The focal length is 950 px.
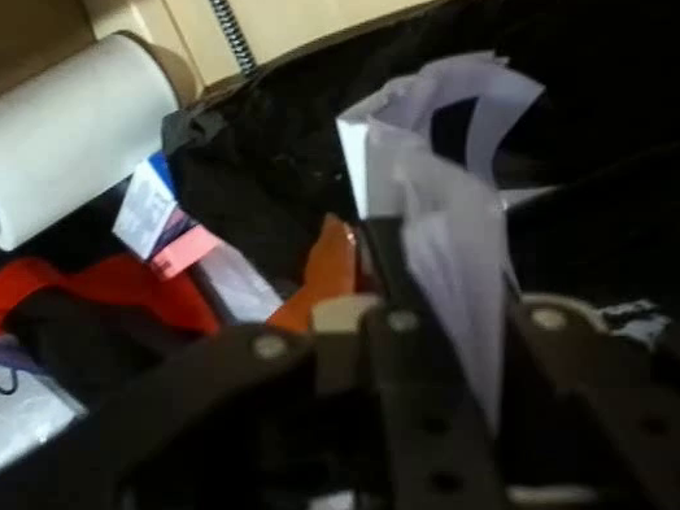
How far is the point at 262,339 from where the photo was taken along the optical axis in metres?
0.12

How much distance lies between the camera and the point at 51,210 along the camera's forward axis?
0.44 meters

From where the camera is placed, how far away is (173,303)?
0.54 metres

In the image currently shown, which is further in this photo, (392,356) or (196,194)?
(196,194)

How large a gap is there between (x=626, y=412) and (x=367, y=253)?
56 mm

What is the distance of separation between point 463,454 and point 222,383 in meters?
0.03

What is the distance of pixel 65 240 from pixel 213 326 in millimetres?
97

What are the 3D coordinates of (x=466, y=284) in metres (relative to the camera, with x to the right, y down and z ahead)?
(0.018, 0.004, 0.144)

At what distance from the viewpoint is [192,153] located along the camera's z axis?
0.42 metres

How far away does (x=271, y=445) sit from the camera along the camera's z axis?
0.12m

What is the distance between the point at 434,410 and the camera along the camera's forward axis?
0.10 metres

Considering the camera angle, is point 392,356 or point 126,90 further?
point 126,90

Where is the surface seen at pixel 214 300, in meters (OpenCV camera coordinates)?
(-0.072, 0.026, 0.541)

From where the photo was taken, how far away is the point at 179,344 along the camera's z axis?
19.80 inches

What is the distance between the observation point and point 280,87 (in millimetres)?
366

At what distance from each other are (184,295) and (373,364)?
434 millimetres

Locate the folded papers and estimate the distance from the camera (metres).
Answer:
[453,244], 0.148 metres

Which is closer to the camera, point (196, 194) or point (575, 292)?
point (575, 292)
